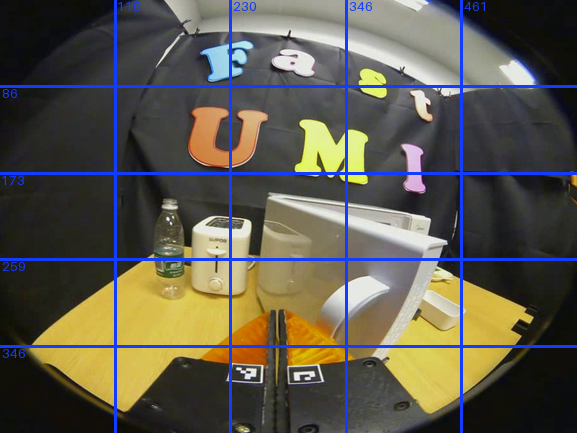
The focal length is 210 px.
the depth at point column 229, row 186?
75.0 cm
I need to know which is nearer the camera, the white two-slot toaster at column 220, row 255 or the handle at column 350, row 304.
the handle
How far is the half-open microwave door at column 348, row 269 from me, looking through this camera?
15.0 cm
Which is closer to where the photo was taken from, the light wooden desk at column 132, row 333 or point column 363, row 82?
the light wooden desk at column 132, row 333
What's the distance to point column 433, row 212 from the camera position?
95.2 cm
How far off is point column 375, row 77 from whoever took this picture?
85.7 cm
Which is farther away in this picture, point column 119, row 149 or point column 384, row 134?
point column 384, row 134
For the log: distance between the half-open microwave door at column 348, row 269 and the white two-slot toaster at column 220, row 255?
28.8 cm
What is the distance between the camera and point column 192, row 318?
29.1 cm
